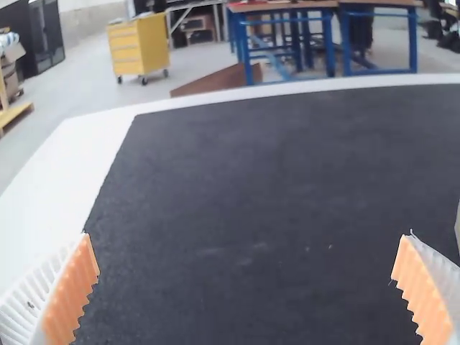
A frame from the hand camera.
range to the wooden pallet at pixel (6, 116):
379cm.
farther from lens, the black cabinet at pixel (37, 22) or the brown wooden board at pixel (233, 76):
The black cabinet.
